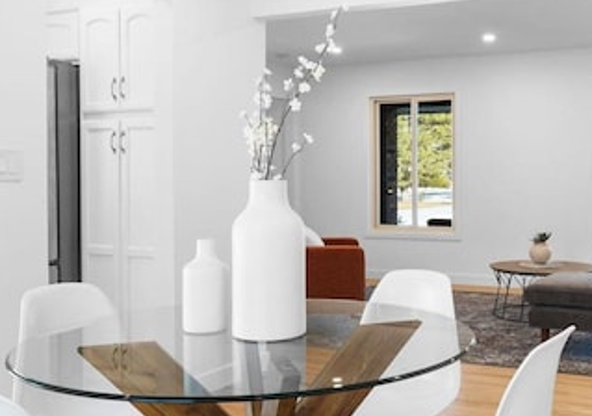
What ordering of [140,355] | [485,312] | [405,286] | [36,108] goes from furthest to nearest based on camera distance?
[485,312] → [36,108] → [405,286] → [140,355]

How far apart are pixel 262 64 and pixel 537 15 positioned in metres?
2.84

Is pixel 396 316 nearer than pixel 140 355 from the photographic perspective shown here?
No

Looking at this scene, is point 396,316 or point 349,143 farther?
point 349,143

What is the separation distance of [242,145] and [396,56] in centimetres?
448

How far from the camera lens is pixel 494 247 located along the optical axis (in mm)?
8566

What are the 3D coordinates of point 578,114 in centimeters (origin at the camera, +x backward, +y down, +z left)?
(-803, -96, -288)

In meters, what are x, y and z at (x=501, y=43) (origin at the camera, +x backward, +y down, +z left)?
(-7.85, -1.62, -2.03)

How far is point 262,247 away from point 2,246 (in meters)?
1.60

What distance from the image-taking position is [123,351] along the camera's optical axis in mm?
2082

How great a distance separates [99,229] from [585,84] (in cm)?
542

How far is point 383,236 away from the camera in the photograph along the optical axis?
9.20 meters

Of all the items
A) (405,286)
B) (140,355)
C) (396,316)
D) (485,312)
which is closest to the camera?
(140,355)

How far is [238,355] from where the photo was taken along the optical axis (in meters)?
2.00

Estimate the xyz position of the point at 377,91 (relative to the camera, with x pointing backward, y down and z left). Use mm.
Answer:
(-9157, -1307, -929)

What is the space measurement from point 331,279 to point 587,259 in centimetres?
345

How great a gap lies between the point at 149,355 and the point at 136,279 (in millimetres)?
2414

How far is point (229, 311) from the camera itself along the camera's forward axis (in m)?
2.37

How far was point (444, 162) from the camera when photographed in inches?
350

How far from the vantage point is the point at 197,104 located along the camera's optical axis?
14.3 feet

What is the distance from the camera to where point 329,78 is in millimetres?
9457

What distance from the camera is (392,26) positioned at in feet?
22.9
